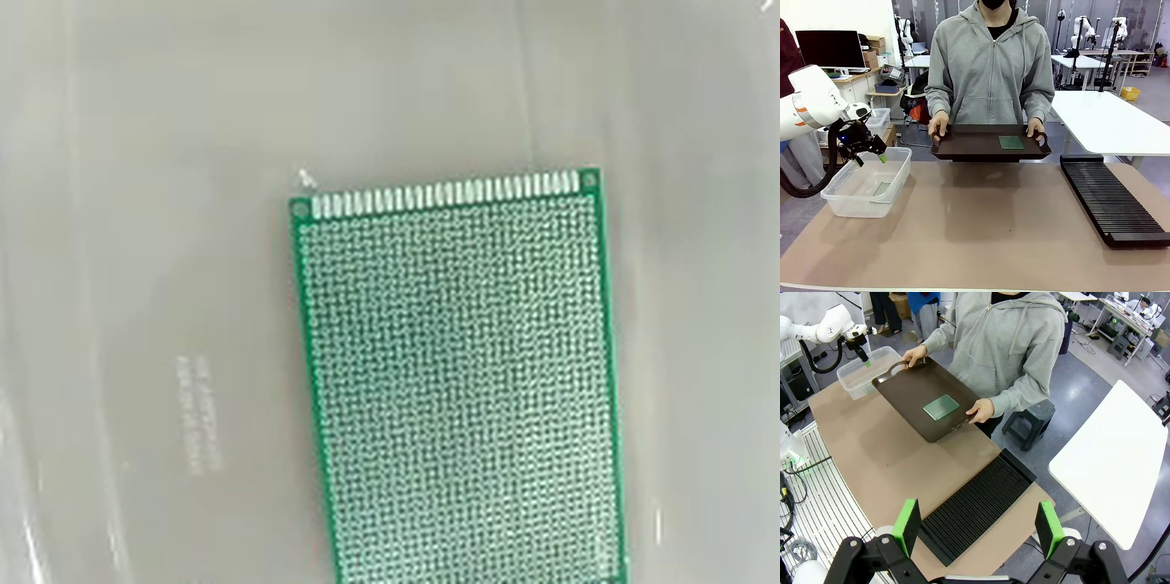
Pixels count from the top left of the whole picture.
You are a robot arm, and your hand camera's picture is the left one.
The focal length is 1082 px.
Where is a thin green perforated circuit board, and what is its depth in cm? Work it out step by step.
Position in the image: (457, 405)
Opposite edges: (313, 423), (615, 396)
Apparent size = sqrt((615 - 313)^2 + (423 - 396)^2) = 303 px
Physical size ≈ 7.9 cm
Depth = focal length * physical size / apparent size = 1082 * 7.9 / 303 = 28.2 cm
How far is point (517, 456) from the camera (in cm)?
27.8
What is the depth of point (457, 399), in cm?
27.3
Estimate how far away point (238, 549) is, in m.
0.265
